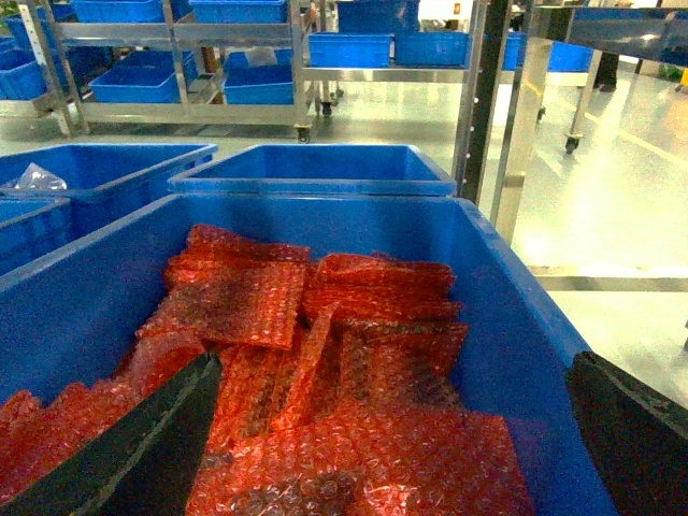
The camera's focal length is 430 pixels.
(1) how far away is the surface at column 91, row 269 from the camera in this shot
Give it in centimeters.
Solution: Approx. 34.6 cm
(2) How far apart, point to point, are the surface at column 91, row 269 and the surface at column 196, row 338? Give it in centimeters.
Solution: Approx. 10.1 cm
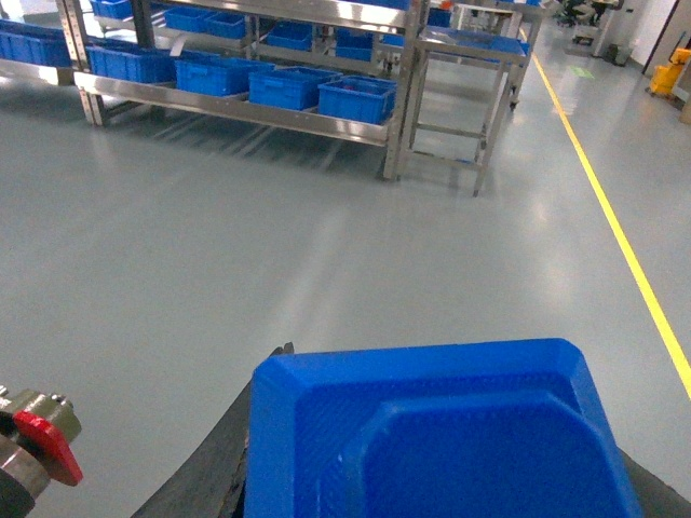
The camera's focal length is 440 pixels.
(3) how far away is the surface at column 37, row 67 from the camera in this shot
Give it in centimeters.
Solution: Approx. 260.3 cm
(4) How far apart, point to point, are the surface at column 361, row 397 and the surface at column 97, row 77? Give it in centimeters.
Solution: Approx. 313.3 cm
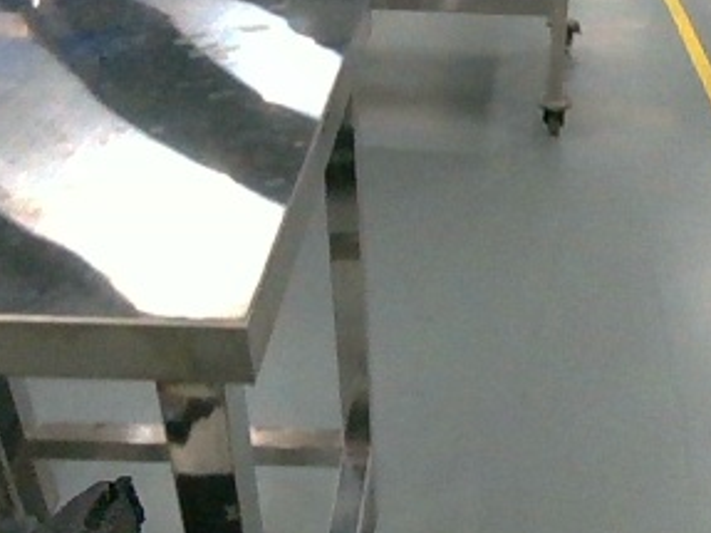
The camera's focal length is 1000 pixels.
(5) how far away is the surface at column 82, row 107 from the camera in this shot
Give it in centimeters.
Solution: Approx. 79.0 cm
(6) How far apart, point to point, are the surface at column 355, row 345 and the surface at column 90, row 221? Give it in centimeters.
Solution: Approx. 63.1 cm
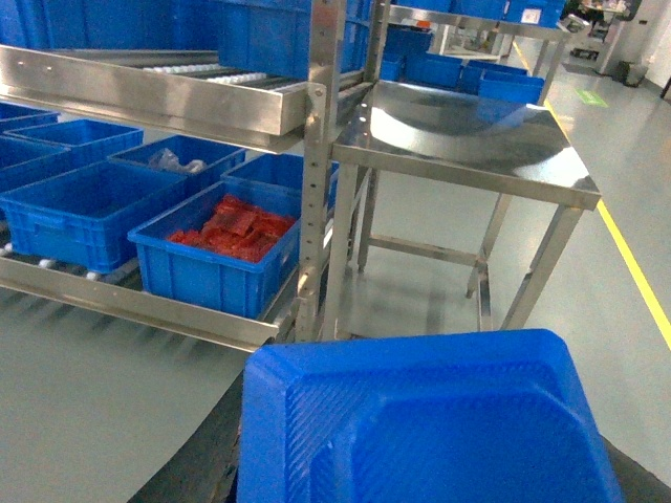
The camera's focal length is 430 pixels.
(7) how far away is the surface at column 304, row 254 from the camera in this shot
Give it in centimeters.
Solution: Approx. 103.2 cm
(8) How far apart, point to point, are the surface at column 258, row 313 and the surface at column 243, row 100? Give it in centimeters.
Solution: Approx. 53.5 cm
